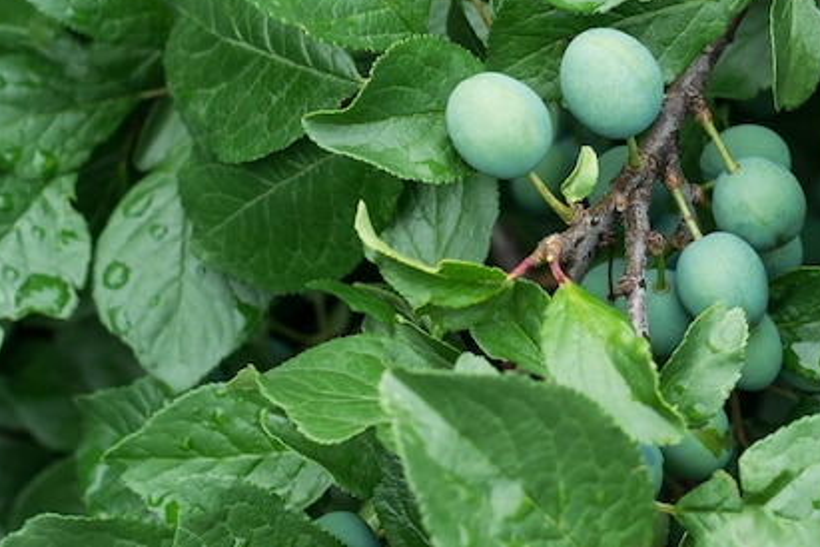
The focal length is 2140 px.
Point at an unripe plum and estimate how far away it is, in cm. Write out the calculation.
Location: (611, 82)
Opposite edges: (579, 34), (641, 130)
Apparent size = √((641 − 579)² + (130 − 34)²) = 114 px
True size ≈ 2.3 cm
Distance = focal length × true size ÷ apparent size = 2140 × 2.3 ÷ 114 = 43.2 cm
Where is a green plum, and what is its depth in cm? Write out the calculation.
Location: (499, 124)
Opposite edges: (457, 84), (537, 162)
Apparent size = √((537 − 457)² + (162 − 84)²) = 112 px
True size ≈ 2.3 cm
Distance = focal length × true size ÷ apparent size = 2140 × 2.3 ÷ 112 = 43.9 cm
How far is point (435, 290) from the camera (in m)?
0.422
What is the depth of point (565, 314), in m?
0.415
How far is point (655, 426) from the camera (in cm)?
39.7
